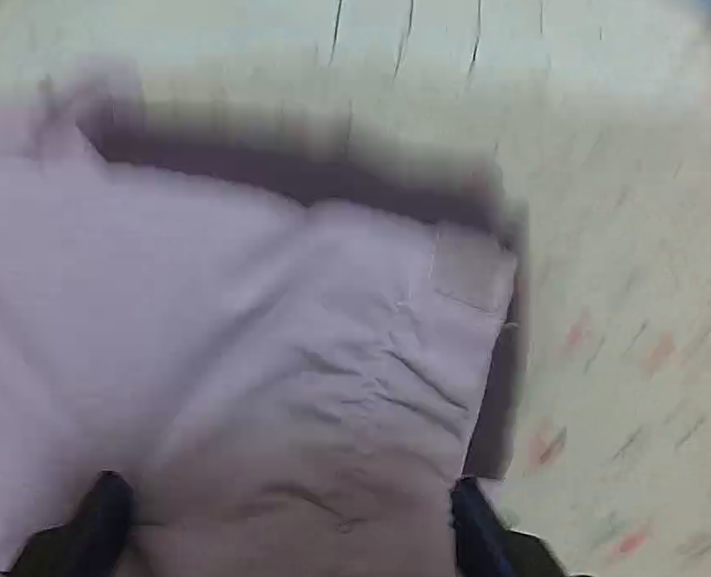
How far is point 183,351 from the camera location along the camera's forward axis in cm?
12.9

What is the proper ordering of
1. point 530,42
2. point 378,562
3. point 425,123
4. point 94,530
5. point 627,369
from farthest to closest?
point 530,42 > point 425,123 > point 627,369 > point 378,562 > point 94,530

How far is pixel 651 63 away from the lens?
35.6cm

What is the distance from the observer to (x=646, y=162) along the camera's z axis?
0.869 feet

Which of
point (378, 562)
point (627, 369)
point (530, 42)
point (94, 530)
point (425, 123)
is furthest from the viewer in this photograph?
point (530, 42)

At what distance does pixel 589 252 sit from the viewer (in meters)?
0.208

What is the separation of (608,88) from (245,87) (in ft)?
0.875

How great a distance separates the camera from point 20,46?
0.385 m

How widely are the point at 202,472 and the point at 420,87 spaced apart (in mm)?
277

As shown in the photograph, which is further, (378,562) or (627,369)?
(627,369)

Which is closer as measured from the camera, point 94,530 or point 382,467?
point 94,530

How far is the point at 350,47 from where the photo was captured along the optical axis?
1.139 feet

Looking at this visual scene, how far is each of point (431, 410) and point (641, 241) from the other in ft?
0.527

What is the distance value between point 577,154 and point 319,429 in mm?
225

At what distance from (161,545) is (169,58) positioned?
36.1 cm

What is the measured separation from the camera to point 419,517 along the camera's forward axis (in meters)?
0.106

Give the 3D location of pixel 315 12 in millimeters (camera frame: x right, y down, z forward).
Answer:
(-24, -219, 363)

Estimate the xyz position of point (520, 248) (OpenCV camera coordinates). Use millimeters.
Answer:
(69, -18, 207)

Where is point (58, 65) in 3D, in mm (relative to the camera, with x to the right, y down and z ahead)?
(-245, -205, 361)

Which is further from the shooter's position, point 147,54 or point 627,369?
point 147,54

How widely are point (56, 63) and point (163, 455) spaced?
0.406 m

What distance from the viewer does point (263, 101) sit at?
302 millimetres

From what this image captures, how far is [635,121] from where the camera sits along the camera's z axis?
0.301 m
